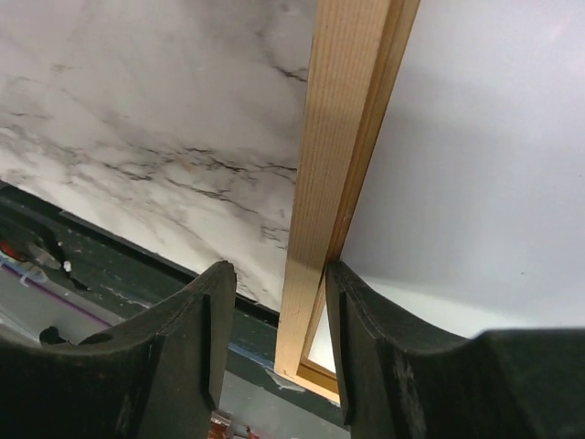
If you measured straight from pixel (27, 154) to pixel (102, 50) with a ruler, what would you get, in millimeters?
117 mm

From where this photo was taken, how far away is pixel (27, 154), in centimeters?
20.7 cm

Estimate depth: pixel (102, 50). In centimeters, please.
13.1 cm

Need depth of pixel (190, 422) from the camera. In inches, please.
3.4 in

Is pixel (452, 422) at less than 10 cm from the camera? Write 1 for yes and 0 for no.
1

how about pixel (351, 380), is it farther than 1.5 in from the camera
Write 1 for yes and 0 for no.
1

